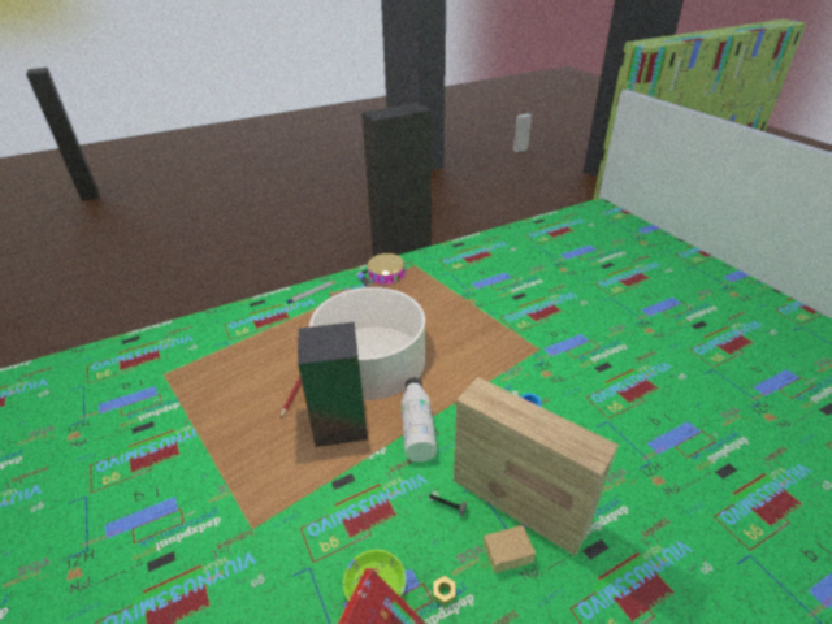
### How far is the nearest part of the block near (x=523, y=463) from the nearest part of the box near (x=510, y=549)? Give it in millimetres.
16 mm.

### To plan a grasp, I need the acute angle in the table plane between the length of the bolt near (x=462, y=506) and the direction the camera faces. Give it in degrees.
65°.

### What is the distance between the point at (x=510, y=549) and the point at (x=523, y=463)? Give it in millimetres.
116 mm.

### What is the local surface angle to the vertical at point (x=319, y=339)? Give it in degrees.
90°.

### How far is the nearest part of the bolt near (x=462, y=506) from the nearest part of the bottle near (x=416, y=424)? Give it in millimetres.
62 mm.

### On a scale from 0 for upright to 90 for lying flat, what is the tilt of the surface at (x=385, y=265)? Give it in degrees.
89°.

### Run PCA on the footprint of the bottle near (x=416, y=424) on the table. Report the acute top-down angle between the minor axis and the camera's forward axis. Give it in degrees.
85°.

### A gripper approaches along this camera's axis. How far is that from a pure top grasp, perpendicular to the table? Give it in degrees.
53°.

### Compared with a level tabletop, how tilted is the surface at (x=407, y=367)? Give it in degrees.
90°.

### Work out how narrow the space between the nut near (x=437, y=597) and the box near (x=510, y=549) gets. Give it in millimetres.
54 mm.

